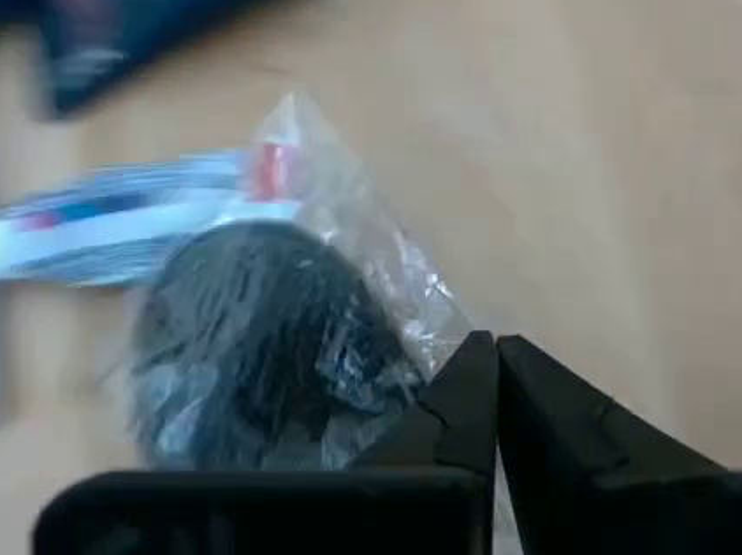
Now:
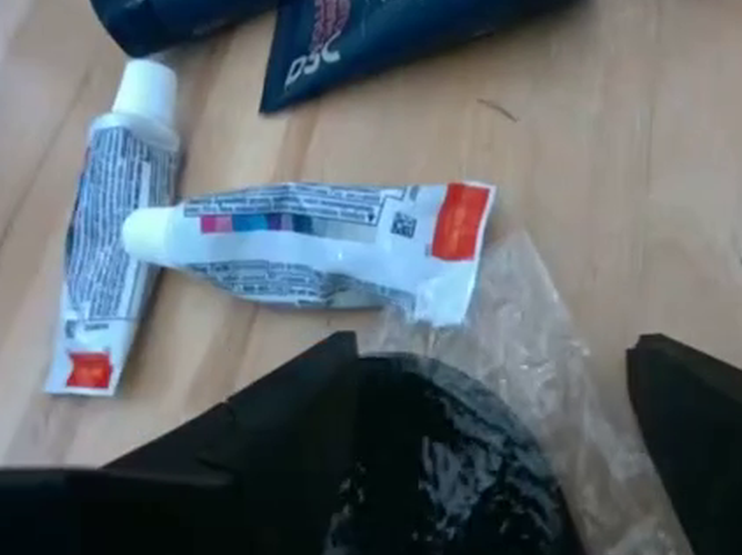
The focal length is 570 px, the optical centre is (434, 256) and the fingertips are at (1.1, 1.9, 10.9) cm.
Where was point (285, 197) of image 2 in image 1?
[104, 181]
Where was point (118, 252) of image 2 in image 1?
out of view
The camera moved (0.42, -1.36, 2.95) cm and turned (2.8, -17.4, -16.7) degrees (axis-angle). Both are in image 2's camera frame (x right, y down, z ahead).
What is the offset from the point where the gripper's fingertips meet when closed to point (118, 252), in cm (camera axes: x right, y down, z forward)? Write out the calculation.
Same point in image 1: out of view, so can't triangulate
Estimated depth ~ 15.4 cm
Right of the camera = (x - centre x) * depth / focal length = (118 - 434) * 15.4 / 570 = -8.5 cm
Down from the camera = (y - centre y) * depth / focal length = (252 - 256) * 15.4 / 570 = -0.1 cm
Offset = (right, down, depth) - fingertips = (-8.5, -0.1, 15.4) - (1.1, 1.9, 10.9) = (-9.6, -2.0, 4.5) cm
If I closed now, would that point be between the fingertips? no
